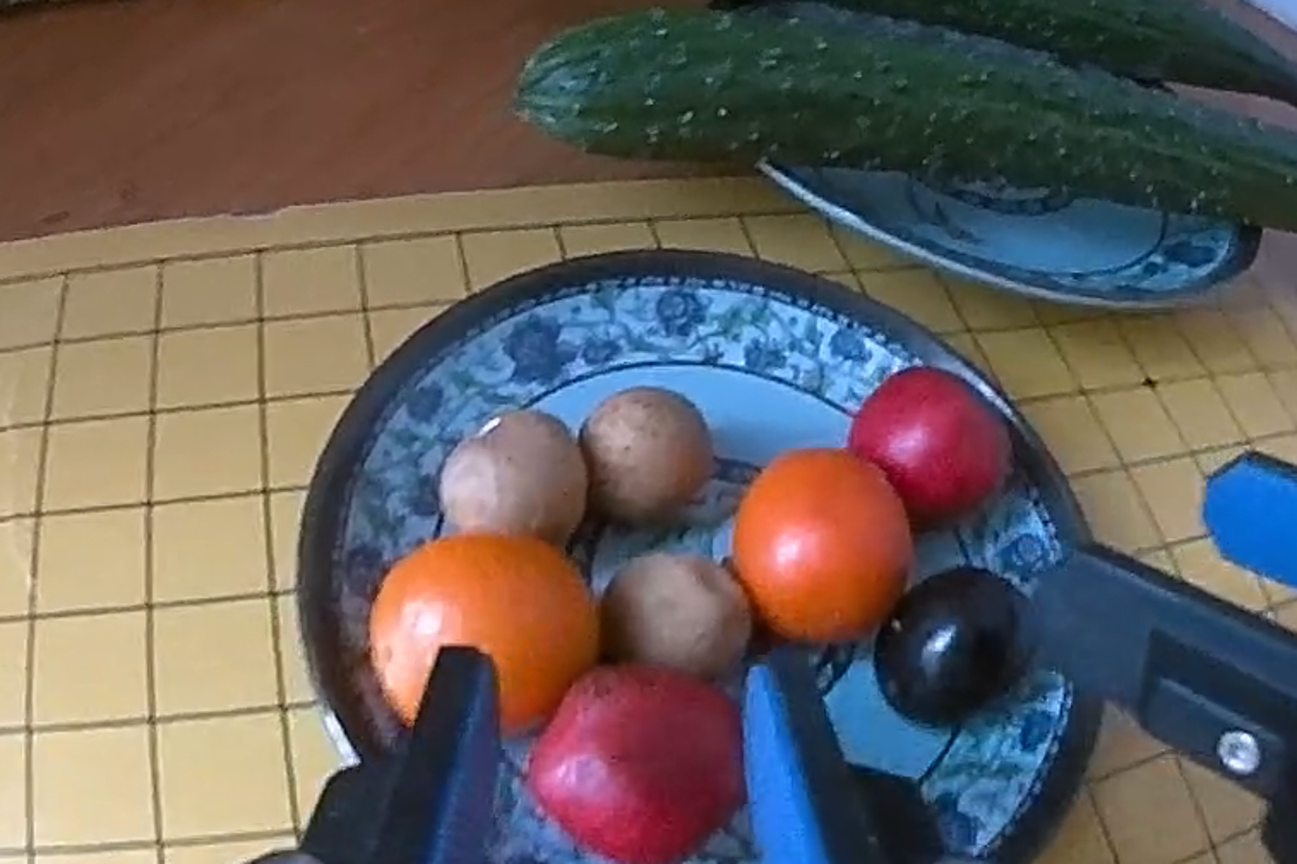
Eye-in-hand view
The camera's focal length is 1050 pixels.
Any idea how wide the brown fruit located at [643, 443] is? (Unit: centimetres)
Measured across, the brown fruit located at [643, 443] comes to 2.3 cm.
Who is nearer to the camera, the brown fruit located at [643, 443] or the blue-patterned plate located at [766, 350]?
Comparing how far the brown fruit located at [643, 443] and the blue-patterned plate located at [766, 350] are from the camera, the nearer is the brown fruit.
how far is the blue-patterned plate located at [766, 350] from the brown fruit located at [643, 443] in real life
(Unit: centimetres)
As the crow flies, the brown fruit located at [643, 443] to the blue-patterned plate located at [766, 350] is 5.4 cm.
